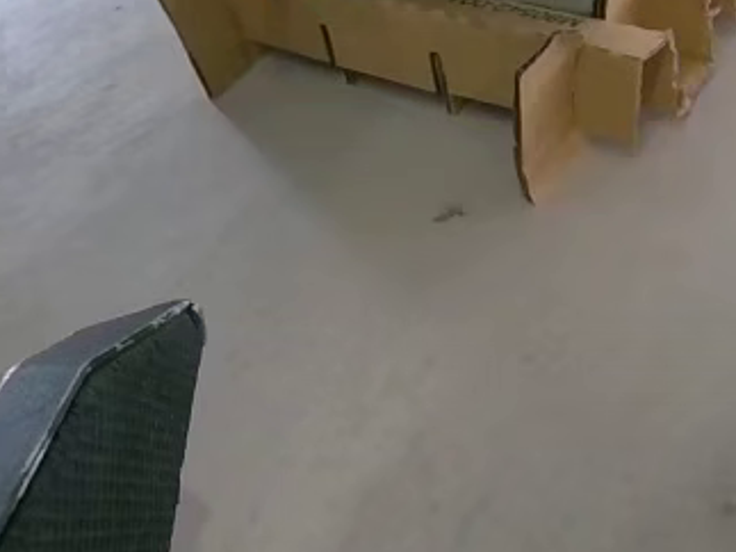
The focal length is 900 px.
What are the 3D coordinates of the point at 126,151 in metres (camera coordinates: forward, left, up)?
(0.327, 0.086, 0.044)

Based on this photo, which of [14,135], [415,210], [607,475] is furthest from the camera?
[14,135]

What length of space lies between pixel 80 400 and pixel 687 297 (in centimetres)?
17.9

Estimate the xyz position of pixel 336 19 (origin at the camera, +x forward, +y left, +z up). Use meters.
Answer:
(0.291, 0.010, 0.083)

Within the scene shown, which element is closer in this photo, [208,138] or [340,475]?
[340,475]

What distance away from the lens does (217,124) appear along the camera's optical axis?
32.6cm

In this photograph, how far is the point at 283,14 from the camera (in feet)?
0.998

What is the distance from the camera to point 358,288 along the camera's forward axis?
25.3cm

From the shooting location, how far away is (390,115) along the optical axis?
0.992 feet

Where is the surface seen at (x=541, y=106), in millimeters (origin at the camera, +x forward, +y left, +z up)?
(245, -48, 47)

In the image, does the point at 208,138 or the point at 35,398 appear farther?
the point at 208,138

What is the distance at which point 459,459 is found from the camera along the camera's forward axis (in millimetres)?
208

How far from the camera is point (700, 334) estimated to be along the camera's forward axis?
0.211 metres

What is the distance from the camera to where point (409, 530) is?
0.201 meters

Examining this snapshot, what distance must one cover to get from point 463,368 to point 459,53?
0.325ft

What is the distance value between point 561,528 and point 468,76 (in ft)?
0.459

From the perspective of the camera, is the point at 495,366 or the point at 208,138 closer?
the point at 495,366

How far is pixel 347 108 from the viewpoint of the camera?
311mm

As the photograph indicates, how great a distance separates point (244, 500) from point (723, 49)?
20.1 cm

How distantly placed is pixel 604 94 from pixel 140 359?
191 millimetres

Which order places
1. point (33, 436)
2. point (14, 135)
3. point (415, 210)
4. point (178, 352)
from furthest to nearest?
1. point (14, 135)
2. point (415, 210)
3. point (178, 352)
4. point (33, 436)

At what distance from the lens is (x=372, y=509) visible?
0.207 meters

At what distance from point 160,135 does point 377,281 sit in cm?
12.0
